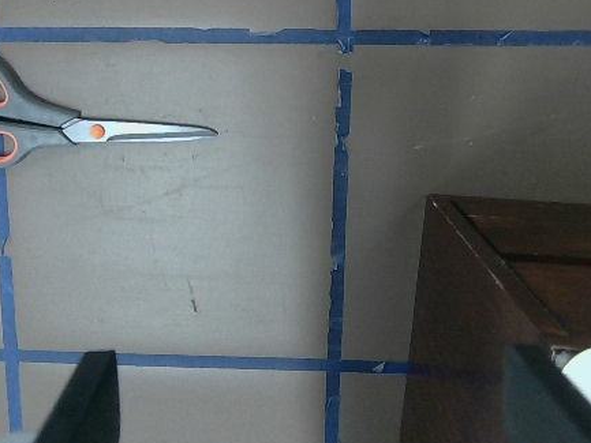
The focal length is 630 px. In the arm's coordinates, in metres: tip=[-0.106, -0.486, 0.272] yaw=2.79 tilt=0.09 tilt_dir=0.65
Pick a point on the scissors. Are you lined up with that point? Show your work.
Scissors: at (27, 121)
Going straight down, the gripper lands at: (296, 148)
Gap right in the image ≈ -0.186 m
Gap up in the image ≈ 0.019 m
Image right, in the arm's axes = (cos(yaw), sin(yaw)) = (cos(2.79), sin(2.79)) = (-0.939, 0.344)
Image up, in the arm's axes = (-sin(yaw), cos(yaw)) = (-0.344, -0.939)
Move = gap right * image right + gap up * image up = -0.186 * (-0.939, 0.344) + 0.019 * (-0.344, -0.939) = (0.168, -0.082) m
Goal = tip + move = (-0.106, -0.486) + (0.168, -0.082) = (0.062, -0.568) m
Distance to move = sqrt(0.168^2 + (-0.082)^2) = 0.187 m
Lined up (within 0.02 m)? 0.187 >= 0.02, so no
